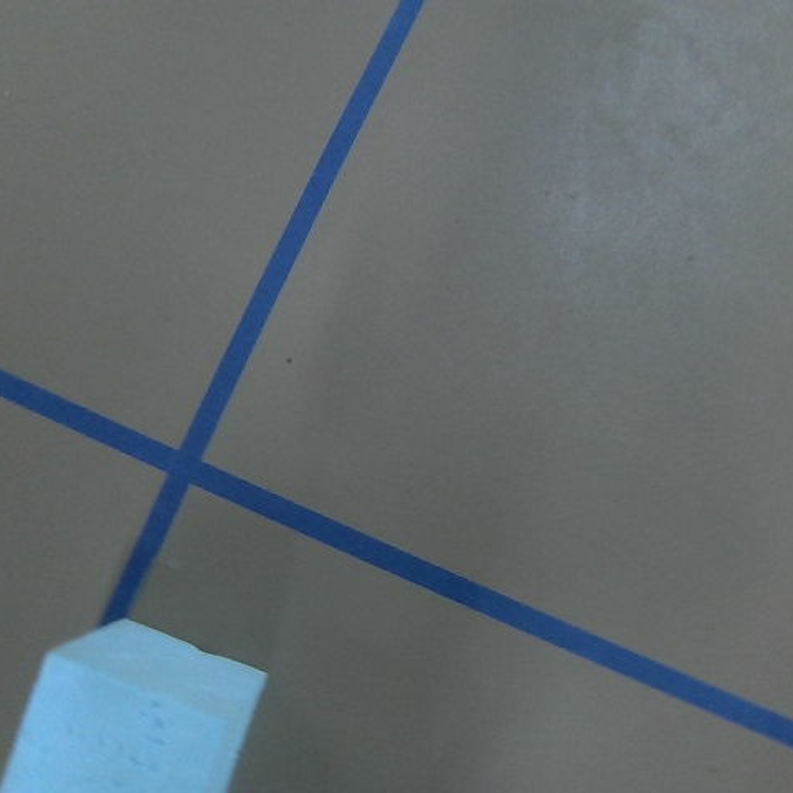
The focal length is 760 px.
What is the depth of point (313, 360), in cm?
30.6
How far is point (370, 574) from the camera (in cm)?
29.7
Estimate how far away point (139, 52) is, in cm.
32.1
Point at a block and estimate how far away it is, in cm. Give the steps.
Location: (132, 711)
Opposite edges: (31, 694), (233, 766)
Size in pixels = sqrt((233 - 31)^2 + (766 - 694)^2) = 214 px
True size ≈ 6.1 cm
Depth = focal length * true size / size in pixels = 760 * 6.1 / 214 = 21.7 cm
